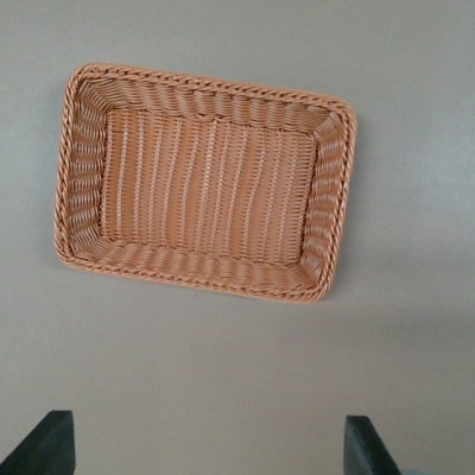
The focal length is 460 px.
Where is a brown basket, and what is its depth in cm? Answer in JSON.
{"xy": [204, 183], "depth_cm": 60.0}
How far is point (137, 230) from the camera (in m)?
0.611
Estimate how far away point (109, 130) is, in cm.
59.4
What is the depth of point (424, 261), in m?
0.610
